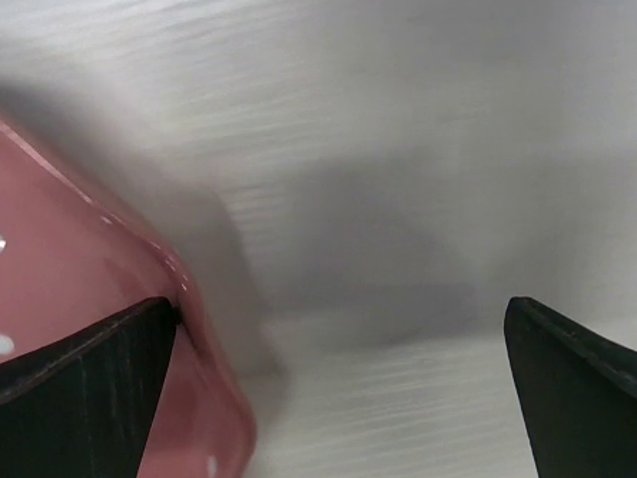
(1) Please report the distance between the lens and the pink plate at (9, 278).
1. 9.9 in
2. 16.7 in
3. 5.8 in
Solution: 3
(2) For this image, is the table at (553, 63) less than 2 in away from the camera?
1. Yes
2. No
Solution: 2
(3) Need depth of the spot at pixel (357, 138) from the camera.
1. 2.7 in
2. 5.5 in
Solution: 2
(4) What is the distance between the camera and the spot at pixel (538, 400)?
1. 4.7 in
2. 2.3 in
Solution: 1
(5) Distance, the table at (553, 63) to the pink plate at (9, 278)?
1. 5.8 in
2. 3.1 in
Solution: 1
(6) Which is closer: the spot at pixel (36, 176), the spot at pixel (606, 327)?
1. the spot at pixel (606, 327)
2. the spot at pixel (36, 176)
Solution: 2
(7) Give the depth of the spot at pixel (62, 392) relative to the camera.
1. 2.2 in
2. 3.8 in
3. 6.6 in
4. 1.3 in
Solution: 2
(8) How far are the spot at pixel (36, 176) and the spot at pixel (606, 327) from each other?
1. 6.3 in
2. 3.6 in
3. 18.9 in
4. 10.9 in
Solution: 1
